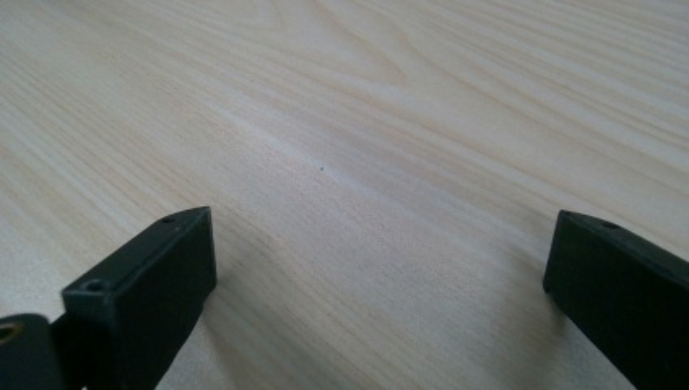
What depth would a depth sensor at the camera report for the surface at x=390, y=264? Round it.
Approx. 10 cm.
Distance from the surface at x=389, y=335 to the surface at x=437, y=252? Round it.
Approx. 3 cm.
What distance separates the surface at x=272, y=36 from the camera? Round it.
Approx. 14 cm.
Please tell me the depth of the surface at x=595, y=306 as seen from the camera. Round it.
Approx. 7 cm.
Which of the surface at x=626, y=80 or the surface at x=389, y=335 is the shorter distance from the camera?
The surface at x=389, y=335.
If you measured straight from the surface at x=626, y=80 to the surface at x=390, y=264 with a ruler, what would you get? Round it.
Approx. 12 cm.
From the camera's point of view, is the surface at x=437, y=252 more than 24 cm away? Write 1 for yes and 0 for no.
0
